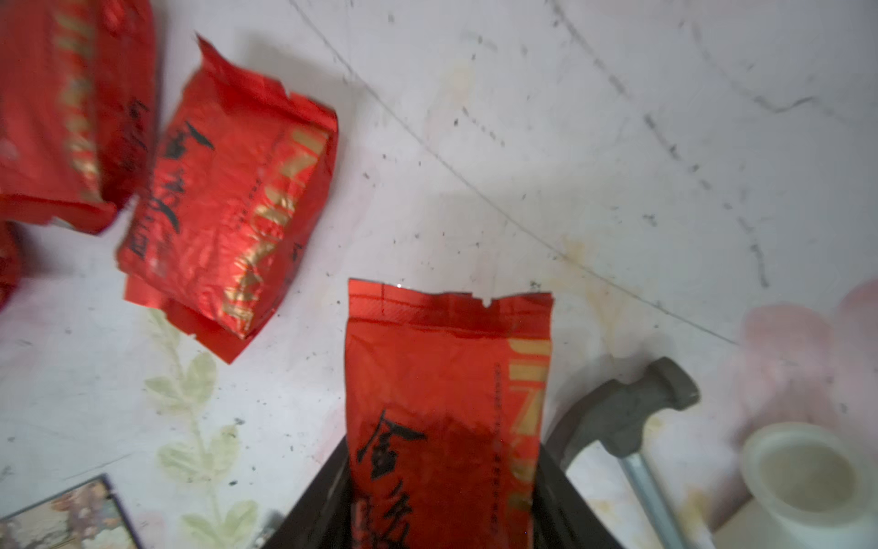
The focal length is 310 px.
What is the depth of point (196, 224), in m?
0.103
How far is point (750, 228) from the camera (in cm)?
12.1
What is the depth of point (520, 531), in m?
0.067
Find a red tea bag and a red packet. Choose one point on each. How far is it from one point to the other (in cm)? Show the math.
Red tea bag: pixel (233, 201), depth ≈ 10.2 cm
Red packet: pixel (443, 410), depth ≈ 6.4 cm
Gap across the image ≈ 8.4 cm
Depth gap = 10.2 - 6.4 = 3.8 cm
Straight-line distance = sqrt(gap across the image^2 + depth gap^2) = sqrt(8.4^2 + 3.8^2) = 9.2 cm
